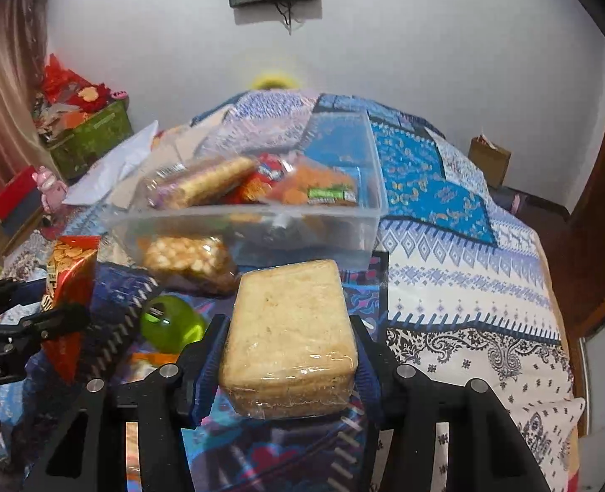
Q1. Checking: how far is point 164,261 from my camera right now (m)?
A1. 0.189m

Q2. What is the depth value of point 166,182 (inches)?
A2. 8.6in

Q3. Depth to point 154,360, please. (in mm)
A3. 149mm

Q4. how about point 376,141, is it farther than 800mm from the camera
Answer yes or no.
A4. No

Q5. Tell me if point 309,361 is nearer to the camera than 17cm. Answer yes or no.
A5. Yes

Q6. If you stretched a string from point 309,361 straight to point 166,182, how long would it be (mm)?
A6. 211mm

